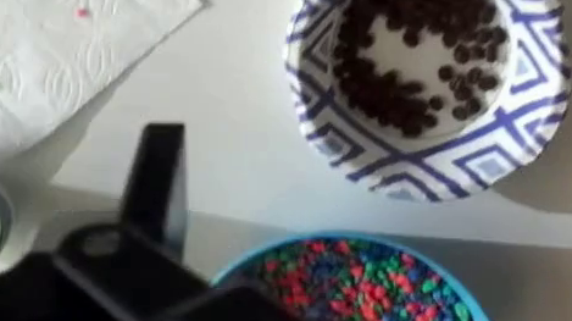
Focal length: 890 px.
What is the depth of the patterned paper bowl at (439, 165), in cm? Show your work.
Physical size ≈ 14.0 cm
Opposite edges: (290, 81), (564, 43)
Size in the image = √((564 - 290)² + (81 - 43)²) = 277 px
Distance from the camera = focal length · physical size / size in the image = 890 · 14.0 / 277 = 45.0 cm
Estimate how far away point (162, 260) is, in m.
0.11
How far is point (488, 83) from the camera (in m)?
0.49
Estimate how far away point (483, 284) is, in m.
0.53
